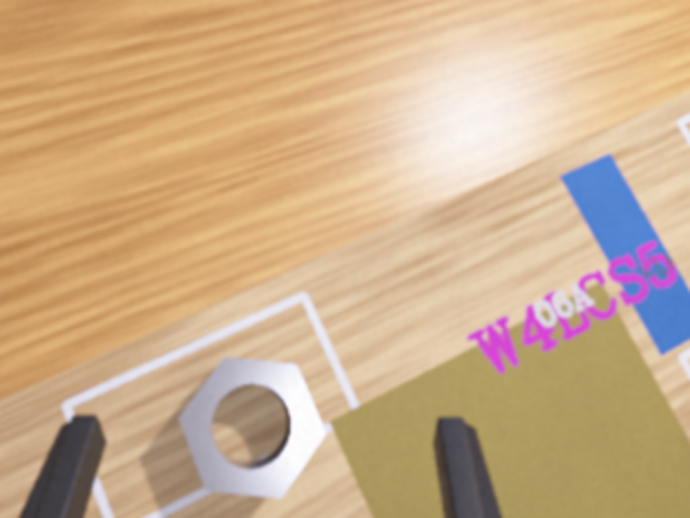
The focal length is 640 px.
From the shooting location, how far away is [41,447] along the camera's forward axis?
0.202 meters

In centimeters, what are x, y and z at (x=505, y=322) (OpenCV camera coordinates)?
(5.8, 2.3, 23.9)

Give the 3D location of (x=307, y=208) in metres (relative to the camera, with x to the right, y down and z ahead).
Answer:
(-0.014, -0.019, 0.234)

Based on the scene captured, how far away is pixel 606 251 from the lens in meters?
0.252

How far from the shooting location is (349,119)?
9.61 inches

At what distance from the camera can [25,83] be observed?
0.223 m

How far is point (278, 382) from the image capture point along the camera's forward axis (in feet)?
0.656

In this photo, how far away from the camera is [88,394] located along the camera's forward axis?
20.8cm

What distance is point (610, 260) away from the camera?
0.252m

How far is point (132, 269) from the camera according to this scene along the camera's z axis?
0.219 m
